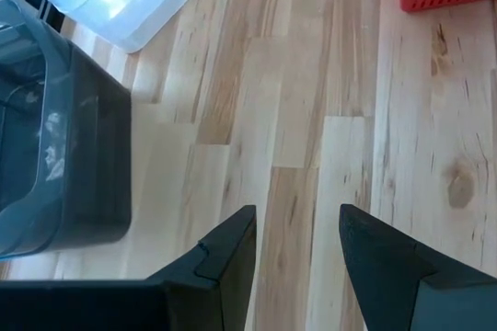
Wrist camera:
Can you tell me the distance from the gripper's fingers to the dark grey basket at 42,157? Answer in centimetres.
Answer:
21.2 cm.
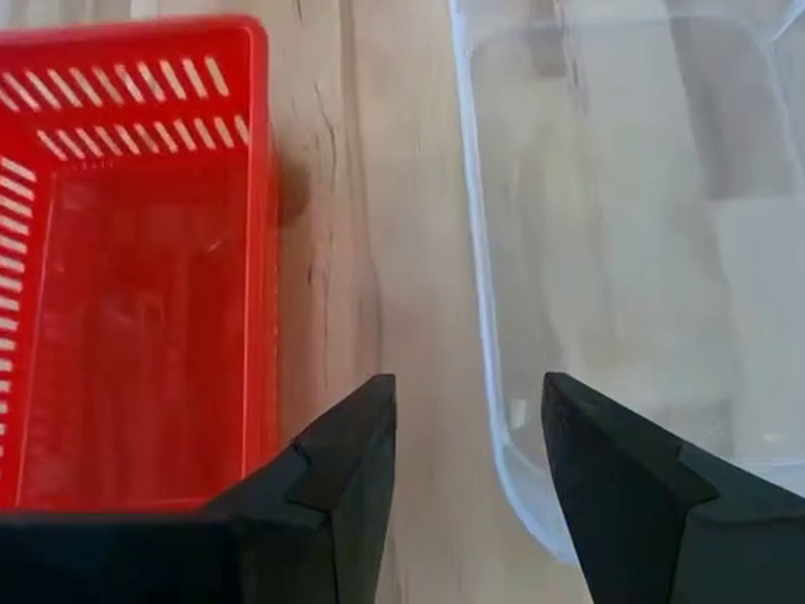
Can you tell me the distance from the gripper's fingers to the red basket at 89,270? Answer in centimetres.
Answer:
16.5 cm.
